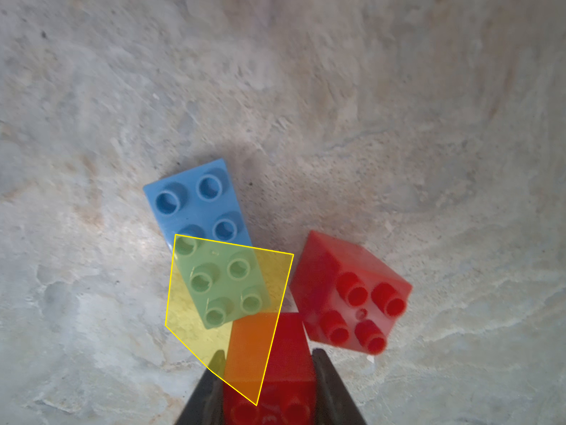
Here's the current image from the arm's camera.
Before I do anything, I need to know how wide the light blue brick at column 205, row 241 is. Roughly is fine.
3 cm
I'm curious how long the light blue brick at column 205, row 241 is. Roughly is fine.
6 cm
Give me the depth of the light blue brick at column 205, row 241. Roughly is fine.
9 cm
